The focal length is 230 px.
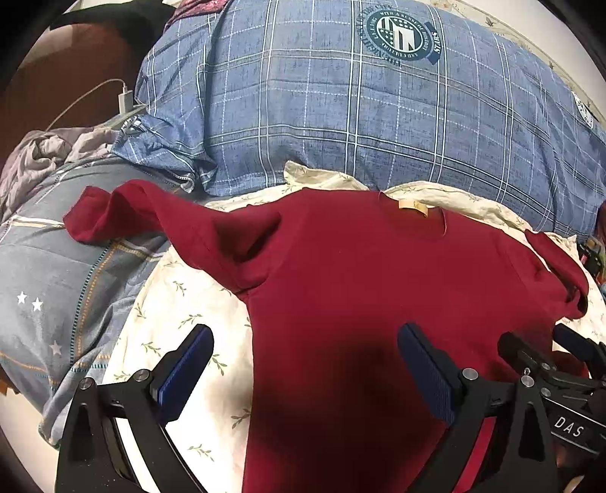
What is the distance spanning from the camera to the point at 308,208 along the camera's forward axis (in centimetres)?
35.9

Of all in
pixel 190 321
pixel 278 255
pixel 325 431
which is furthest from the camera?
pixel 278 255

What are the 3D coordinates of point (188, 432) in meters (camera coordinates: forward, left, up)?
(0.152, 0.111, -0.164)

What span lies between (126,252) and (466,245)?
0.56 meters

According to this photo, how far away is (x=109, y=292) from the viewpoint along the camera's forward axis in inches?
10.29

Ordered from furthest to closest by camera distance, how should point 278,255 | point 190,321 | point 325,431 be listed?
1. point 278,255
2. point 190,321
3. point 325,431

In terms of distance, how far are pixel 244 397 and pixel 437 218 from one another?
0.40m

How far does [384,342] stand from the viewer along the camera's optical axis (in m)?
0.22

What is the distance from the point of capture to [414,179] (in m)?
0.47

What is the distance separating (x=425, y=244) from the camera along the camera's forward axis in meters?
0.32

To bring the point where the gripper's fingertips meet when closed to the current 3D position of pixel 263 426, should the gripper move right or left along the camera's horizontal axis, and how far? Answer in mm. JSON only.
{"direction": "left", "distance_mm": 37}

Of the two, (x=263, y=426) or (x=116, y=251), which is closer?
(x=263, y=426)

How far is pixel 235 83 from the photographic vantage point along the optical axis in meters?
0.42

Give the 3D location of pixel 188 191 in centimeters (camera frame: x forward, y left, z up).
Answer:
(42.4, 24.4, 13.9)

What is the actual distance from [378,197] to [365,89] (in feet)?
0.82

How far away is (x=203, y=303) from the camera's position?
266mm

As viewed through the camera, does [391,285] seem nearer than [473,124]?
Yes

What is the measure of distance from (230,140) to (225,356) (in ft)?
1.54

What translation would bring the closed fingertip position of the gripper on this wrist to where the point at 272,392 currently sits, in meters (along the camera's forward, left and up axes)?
(0.056, 0.031, -0.088)

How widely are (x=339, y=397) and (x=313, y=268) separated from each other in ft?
0.50

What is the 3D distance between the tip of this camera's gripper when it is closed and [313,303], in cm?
12.4

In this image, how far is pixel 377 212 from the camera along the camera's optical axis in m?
0.37

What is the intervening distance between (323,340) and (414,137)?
458mm

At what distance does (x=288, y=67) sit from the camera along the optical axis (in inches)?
15.42

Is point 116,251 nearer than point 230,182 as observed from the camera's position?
Yes

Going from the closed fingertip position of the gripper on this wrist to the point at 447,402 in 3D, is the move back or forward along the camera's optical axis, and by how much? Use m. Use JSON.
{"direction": "back", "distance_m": 0.072}

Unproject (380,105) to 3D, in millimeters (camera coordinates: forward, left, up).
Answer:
(407, -160, 331)
